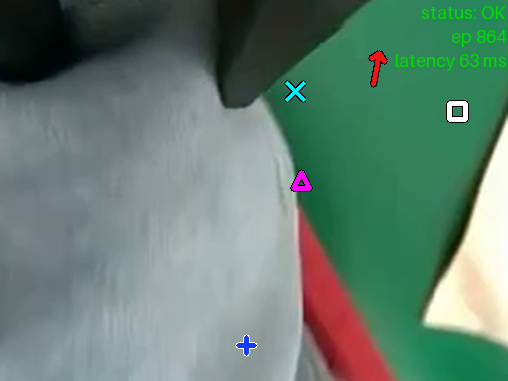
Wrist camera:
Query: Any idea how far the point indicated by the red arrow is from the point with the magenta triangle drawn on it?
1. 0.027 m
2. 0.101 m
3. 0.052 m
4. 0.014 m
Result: 2
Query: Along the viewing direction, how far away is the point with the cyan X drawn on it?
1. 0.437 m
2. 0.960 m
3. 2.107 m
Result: 1
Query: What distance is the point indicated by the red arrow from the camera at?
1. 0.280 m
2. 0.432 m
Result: 2
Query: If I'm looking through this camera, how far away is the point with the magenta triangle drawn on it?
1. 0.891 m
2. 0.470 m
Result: 2
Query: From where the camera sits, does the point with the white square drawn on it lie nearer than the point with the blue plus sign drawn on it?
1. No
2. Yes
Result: 1
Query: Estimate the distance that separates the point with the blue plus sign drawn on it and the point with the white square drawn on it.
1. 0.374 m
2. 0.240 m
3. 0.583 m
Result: 1
